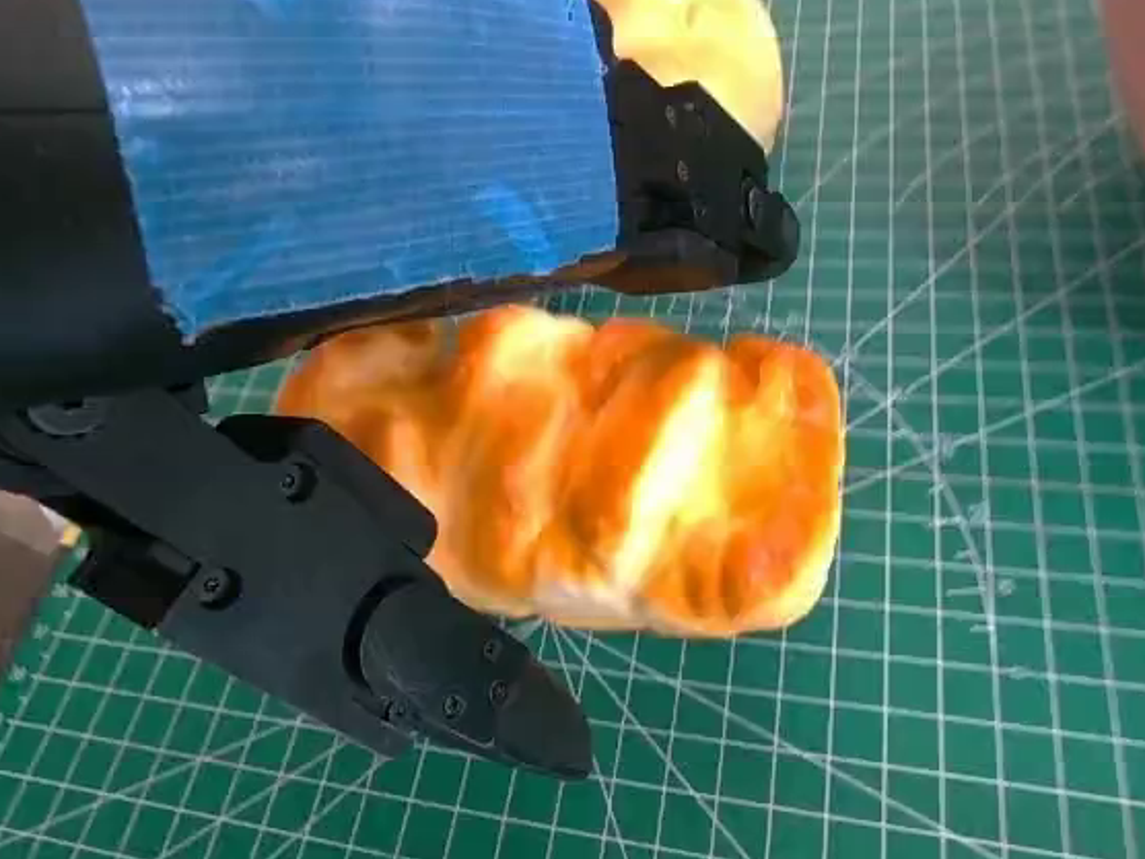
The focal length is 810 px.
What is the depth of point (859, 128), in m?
0.227
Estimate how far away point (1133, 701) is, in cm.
14.2
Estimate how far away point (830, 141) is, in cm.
22.6
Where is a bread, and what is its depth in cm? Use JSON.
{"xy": [627, 472], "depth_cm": 13.3}
